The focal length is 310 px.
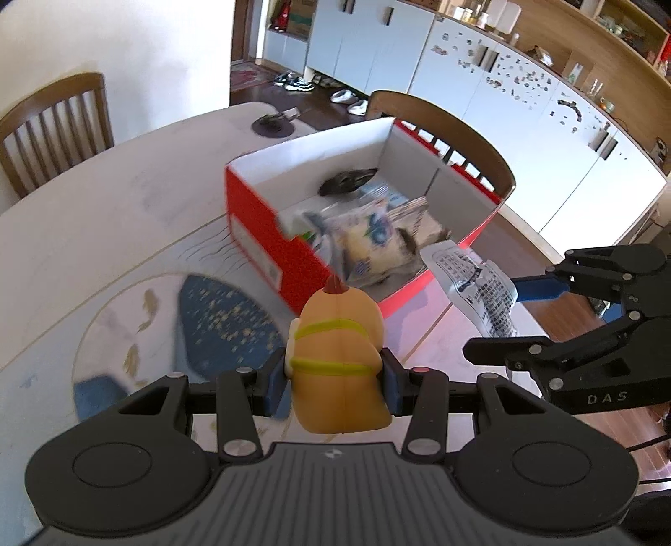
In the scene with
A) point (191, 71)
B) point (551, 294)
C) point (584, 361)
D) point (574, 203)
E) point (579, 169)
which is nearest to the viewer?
point (584, 361)

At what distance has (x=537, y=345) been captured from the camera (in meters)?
0.139

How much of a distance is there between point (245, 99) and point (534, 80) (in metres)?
2.014

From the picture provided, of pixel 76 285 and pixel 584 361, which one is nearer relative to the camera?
pixel 584 361

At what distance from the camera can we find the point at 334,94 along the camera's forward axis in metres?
2.226

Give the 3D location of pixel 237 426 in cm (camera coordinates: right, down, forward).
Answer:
(-2.3, 3.5, 6.8)

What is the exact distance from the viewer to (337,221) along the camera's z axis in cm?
33.3

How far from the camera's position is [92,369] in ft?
0.837

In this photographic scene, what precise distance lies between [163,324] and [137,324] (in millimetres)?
32

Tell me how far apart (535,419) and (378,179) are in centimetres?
49.4

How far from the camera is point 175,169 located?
439mm

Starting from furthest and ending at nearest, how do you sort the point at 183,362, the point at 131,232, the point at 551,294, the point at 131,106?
the point at 131,106
the point at 131,232
the point at 183,362
the point at 551,294

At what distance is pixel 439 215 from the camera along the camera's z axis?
18.32 inches

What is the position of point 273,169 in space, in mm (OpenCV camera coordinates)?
(-71, -132, 355)

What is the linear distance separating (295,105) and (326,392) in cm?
247.2

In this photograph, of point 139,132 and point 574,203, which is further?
point 574,203

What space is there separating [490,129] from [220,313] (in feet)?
6.265

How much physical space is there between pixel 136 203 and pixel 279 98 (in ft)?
7.303

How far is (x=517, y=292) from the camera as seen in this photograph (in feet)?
0.659

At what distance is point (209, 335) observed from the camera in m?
0.312

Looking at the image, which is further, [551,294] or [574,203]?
[574,203]

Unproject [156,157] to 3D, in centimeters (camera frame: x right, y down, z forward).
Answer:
(-30.2, -21.0, 44.9)

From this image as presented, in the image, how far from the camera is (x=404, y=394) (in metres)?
0.101
